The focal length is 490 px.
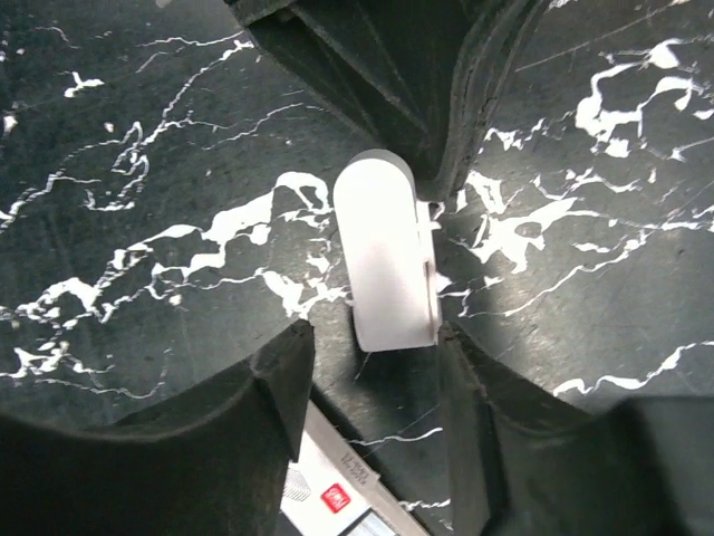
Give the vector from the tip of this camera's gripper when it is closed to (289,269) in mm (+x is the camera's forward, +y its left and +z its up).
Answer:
(37, 30, 18)

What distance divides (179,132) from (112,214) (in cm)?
4.3

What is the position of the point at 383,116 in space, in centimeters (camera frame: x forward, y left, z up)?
(13.7, -0.8, 4.3)

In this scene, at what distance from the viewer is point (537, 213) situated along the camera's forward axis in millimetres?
168

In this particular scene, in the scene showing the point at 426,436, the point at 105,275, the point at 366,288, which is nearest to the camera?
the point at 366,288

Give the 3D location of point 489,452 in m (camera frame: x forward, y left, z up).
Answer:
(0.070, -0.020, -0.027)

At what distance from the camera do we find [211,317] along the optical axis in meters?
0.194

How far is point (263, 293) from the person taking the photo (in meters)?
0.189

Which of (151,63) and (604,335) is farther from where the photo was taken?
(151,63)

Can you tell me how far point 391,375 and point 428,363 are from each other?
15 mm

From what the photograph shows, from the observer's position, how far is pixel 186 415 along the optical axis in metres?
0.077

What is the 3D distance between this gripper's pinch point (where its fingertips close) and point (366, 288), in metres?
0.013

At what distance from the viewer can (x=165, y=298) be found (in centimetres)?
19.7

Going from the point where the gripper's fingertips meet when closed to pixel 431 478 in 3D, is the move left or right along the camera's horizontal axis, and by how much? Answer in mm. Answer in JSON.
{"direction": "right", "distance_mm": 23}

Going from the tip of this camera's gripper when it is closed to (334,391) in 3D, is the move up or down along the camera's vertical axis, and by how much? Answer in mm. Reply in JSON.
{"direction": "down", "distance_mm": 28}

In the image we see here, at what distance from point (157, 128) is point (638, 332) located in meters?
0.195

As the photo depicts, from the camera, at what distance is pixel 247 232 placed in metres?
0.189

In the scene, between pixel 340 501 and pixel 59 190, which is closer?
pixel 340 501

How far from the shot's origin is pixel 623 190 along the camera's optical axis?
16.2 centimetres

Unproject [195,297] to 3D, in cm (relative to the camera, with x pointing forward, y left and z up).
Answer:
(19.4, 6.2, -1.2)

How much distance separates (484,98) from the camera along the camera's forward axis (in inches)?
4.98

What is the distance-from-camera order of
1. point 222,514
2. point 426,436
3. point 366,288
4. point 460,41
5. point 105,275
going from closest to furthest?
point 222,514 < point 460,41 < point 366,288 < point 426,436 < point 105,275

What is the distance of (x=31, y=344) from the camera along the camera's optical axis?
209mm

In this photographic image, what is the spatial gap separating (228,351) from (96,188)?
8.3cm

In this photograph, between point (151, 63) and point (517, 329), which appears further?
point (151, 63)

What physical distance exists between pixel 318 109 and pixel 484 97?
0.242 feet

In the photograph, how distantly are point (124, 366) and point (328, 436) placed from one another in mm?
89
